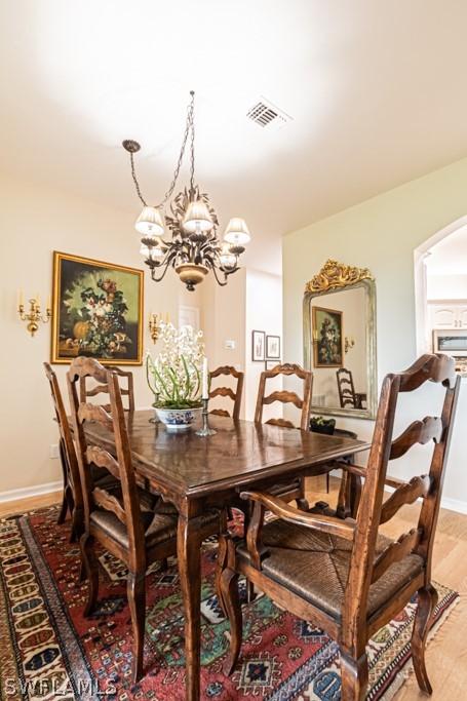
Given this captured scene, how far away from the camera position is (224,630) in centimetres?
137

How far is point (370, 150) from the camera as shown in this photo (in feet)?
8.35

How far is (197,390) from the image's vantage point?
1870 mm

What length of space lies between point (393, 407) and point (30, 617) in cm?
179

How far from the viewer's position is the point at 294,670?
3.90 ft

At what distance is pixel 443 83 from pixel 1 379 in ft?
12.7

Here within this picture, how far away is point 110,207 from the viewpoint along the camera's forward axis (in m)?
3.49

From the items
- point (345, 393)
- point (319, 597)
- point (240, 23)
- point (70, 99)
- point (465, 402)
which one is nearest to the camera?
point (319, 597)

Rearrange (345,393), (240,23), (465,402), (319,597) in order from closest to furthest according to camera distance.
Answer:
1. (319,597)
2. (240,23)
3. (465,402)
4. (345,393)

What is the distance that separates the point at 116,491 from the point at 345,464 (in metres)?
1.24

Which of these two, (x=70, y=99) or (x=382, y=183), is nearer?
(x=70, y=99)

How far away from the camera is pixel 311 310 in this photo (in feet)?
12.2

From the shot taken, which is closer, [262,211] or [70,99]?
[70,99]

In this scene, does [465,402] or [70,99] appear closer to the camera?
[70,99]

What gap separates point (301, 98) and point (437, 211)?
1.56 metres

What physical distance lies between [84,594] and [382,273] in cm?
329

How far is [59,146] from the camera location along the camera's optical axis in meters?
2.52

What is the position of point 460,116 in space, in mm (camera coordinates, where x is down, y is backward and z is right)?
(-1574, -2186, 1526)

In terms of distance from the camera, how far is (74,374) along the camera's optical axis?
134 centimetres

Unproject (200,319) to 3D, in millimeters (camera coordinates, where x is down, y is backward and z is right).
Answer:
(-466, -4914, -497)

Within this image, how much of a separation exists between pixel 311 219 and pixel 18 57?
111 inches

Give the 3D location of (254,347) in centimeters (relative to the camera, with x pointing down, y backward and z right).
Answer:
(-5, -539, 34)

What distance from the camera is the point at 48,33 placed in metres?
1.66
